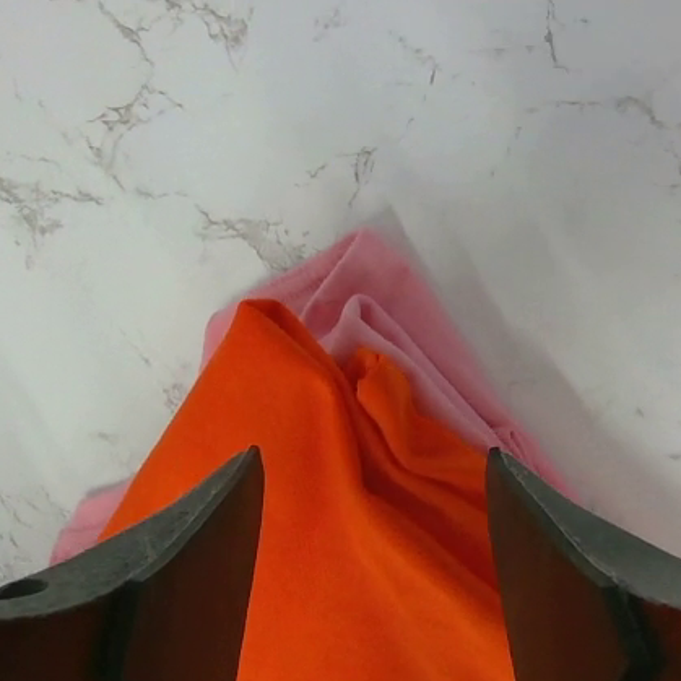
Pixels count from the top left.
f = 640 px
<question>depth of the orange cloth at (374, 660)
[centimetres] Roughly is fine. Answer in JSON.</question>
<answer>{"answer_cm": 20}</answer>
